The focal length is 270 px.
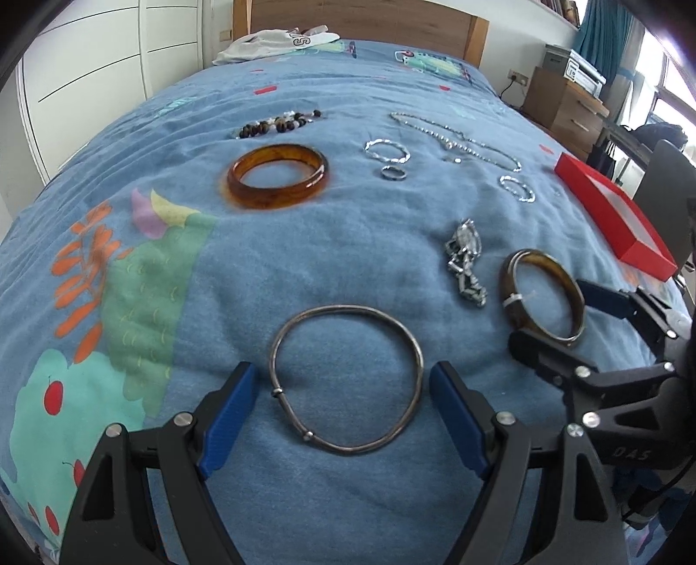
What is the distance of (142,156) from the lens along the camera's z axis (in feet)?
0.640

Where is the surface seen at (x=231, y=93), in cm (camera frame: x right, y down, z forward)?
(-18.9, -33.2, 32.4)

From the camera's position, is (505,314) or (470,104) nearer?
(505,314)

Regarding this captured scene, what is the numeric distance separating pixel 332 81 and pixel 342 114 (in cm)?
23.6

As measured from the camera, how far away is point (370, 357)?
4.51 inches

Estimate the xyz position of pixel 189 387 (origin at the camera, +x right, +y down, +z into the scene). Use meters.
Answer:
(-0.068, 0.041, 0.097)

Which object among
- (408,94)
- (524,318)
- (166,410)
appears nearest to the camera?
(166,410)

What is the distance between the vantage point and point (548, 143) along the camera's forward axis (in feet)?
1.448

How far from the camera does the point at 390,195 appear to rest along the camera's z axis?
0.175 m

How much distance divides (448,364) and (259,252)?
109 millimetres

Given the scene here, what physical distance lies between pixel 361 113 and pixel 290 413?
0.314m

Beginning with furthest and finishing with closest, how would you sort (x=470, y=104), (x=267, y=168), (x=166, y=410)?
(x=470, y=104)
(x=267, y=168)
(x=166, y=410)

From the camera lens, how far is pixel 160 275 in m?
0.124

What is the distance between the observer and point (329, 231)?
0.494ft

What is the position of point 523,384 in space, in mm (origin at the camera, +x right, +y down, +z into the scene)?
(90, 47, 108)

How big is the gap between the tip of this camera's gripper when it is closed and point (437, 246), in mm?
87

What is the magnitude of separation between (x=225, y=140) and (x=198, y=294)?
0.589 ft

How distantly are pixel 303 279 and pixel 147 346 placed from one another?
0.088 metres

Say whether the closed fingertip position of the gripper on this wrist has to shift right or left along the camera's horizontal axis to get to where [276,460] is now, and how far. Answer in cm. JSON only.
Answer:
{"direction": "left", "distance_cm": 2.6}

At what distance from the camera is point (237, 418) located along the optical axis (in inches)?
3.28

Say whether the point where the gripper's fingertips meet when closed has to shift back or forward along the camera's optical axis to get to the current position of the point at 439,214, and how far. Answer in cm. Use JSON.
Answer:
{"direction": "forward", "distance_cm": 3.9}

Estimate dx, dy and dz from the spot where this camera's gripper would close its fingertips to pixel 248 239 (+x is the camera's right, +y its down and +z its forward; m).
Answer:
(-0.054, -0.065, 0.011)

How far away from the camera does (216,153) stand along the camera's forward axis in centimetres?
19.4

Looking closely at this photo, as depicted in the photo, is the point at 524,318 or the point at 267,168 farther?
the point at 267,168

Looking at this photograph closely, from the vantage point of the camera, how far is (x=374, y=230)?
6.10 inches

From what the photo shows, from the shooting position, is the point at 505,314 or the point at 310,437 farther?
the point at 505,314

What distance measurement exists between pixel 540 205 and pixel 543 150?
0.332 metres
